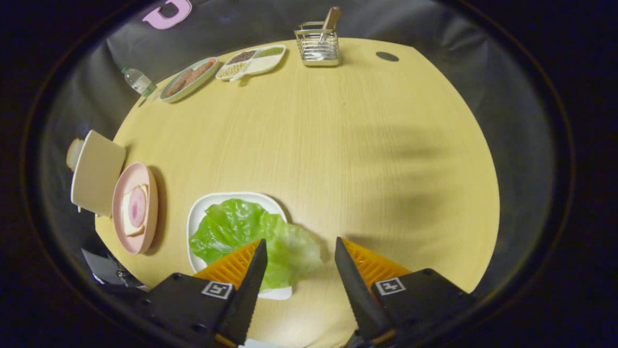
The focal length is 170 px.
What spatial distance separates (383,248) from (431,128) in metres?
0.217

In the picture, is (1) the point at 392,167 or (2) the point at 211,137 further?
(2) the point at 211,137

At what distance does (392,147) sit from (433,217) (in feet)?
0.388

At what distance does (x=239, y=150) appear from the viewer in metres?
0.228

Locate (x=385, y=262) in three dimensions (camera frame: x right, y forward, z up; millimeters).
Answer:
(52, 95, -68)

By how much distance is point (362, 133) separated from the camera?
22.0 centimetres

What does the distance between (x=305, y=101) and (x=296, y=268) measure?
0.261 meters

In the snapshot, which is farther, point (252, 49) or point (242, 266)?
point (252, 49)

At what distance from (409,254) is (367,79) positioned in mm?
327

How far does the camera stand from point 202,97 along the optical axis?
29.9 centimetres

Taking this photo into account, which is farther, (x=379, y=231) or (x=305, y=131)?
(x=305, y=131)

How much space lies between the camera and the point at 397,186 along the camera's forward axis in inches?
7.41

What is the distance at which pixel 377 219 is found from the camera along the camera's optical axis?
176 mm

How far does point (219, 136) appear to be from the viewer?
0.244 meters

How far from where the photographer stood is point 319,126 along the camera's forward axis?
23.0 cm

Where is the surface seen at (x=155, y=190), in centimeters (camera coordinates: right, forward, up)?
(-25.3, 20.3, -3.0)

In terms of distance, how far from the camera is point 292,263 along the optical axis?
0.149 meters
